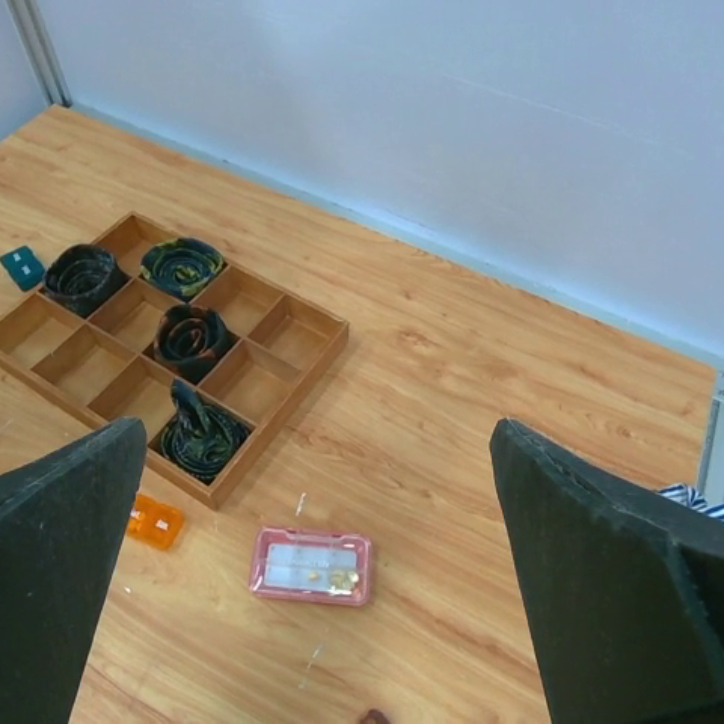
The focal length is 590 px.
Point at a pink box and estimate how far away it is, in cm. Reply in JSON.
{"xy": [314, 566], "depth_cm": 57.8}
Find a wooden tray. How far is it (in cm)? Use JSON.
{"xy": [91, 365], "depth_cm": 70.0}
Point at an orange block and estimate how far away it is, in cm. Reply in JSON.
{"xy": [157, 524], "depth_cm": 57.8}
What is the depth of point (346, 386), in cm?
70.4
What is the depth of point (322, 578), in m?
0.57
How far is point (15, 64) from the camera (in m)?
0.93
